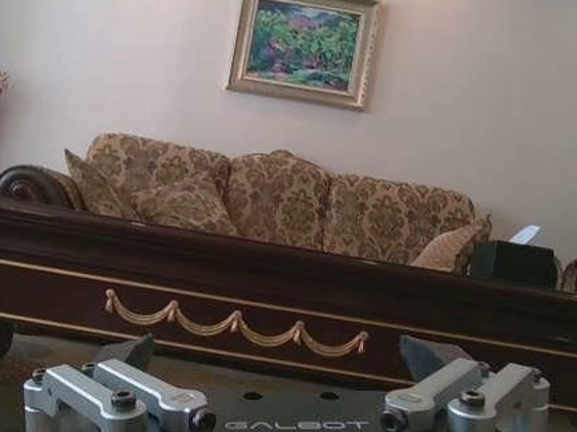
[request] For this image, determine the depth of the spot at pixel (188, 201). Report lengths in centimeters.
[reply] Around 246.4 cm
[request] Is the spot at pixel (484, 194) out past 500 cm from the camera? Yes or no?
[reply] No
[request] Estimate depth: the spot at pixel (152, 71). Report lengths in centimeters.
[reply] Around 300.1 cm
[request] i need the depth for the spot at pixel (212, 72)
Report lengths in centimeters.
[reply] Around 302.1 cm
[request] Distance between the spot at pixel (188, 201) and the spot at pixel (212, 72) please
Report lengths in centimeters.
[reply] Around 94.8 cm
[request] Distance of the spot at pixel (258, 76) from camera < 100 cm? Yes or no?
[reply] No
